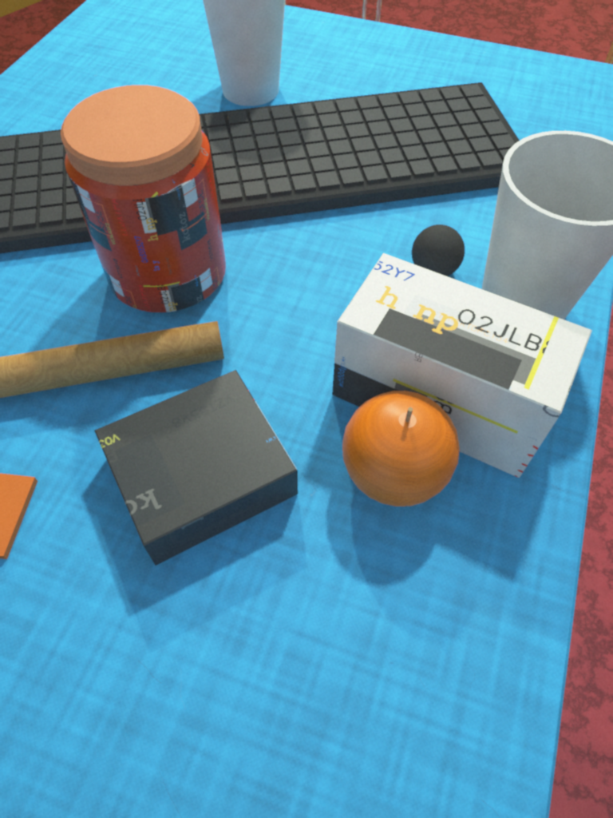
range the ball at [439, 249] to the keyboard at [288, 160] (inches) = 6
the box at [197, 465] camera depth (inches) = 13
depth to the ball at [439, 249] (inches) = 16
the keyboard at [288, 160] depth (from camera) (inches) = 19
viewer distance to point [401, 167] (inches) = 19
